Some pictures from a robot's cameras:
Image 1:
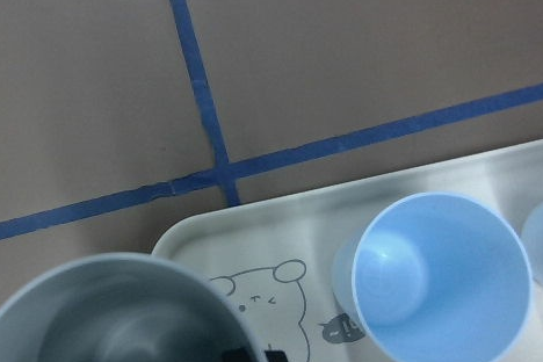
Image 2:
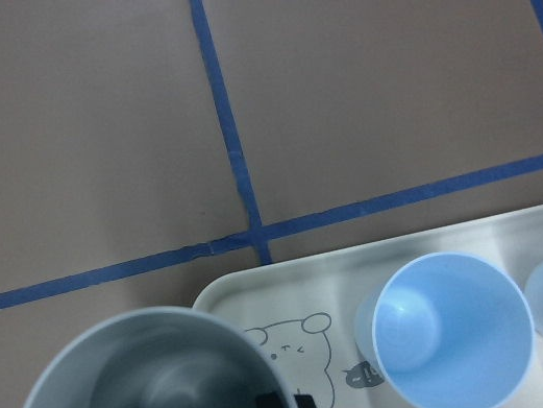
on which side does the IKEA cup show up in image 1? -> Right
